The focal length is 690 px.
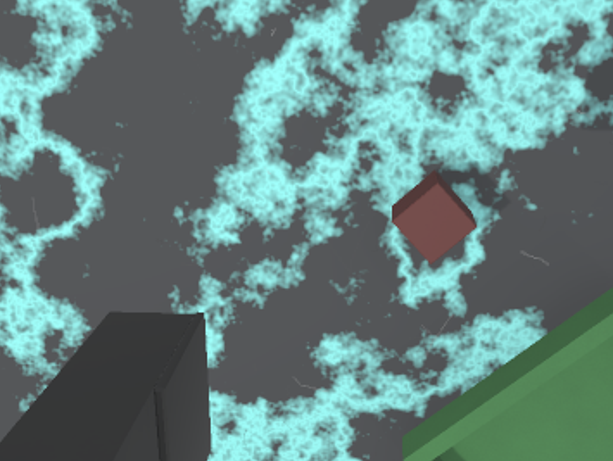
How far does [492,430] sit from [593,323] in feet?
0.184

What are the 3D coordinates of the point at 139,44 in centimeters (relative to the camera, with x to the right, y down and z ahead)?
(-5.3, -5.9, 22.3)

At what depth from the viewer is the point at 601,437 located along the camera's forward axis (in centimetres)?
24.1

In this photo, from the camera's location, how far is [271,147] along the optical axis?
0.228m

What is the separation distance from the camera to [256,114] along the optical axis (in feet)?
0.738

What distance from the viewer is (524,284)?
0.231 meters

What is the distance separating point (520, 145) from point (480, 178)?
0.054 feet

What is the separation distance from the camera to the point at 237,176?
23.2cm

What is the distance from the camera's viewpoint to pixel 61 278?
0.251 m

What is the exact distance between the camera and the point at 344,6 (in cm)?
21.1

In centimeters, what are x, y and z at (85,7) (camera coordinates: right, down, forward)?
(-6.9, -7.0, 22.2)

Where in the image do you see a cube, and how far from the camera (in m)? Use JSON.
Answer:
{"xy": [432, 216], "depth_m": 0.209}

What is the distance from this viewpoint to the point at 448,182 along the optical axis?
0.734 feet
